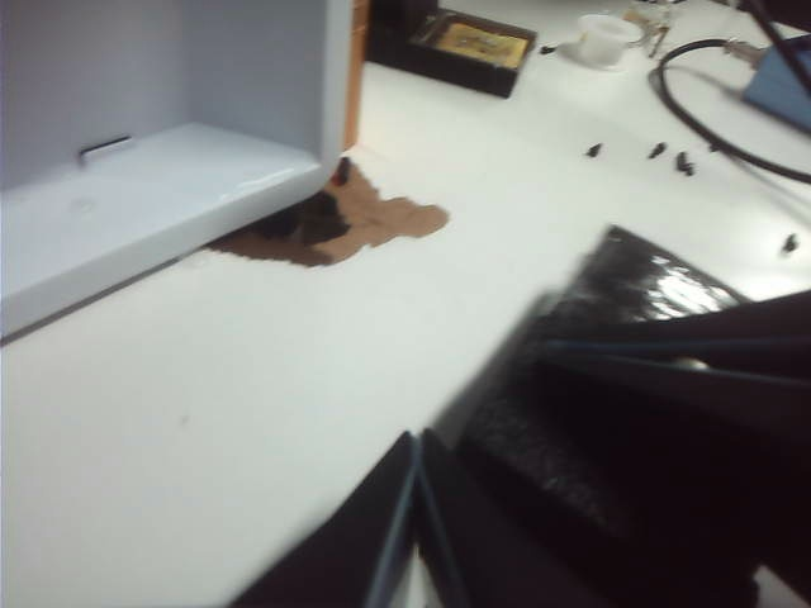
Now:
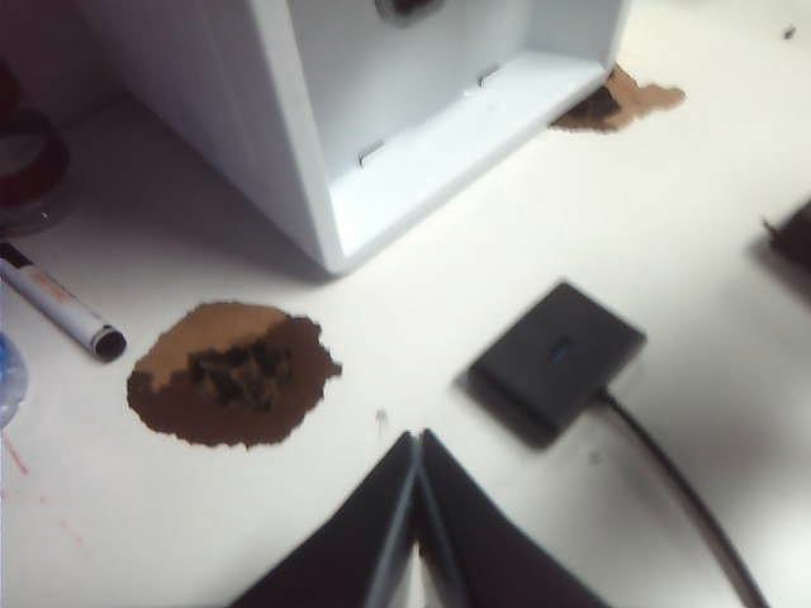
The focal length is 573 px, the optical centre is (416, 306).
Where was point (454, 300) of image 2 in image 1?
out of view
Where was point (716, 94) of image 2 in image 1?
[495, 220]
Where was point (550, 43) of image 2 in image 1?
[234, 117]
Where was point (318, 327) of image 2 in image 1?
out of view
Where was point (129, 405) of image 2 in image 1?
out of view
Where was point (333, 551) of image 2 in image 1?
on the gripper
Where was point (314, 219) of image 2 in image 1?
out of view
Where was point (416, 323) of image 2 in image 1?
out of view
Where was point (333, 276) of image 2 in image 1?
out of view
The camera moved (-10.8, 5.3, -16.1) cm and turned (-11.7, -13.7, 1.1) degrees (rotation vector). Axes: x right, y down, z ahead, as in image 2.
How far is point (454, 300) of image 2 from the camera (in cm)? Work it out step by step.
In image 1: out of view, so can't triangulate
Estimated depth: about 29.5 cm
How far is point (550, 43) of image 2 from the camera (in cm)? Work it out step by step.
In image 1: (234, 117)
Lens distortion: small
Corrected for the turn = (234, 117) rotated by (11.7, 13.7, -1.1) degrees = (363, -9)
Shift in x = 363 - 550 = -187 px
Pixels from centre = 363 - 416 = -53 px
Depth = (focal length * move right - pixels from centre * move ahead) / shift = (573 * (-10.8) - (-53) * (-16.1)) / (-187) = (-6188.4 - 853.3) / (-187) = -7041.7 / (-187) = 37.7 cm
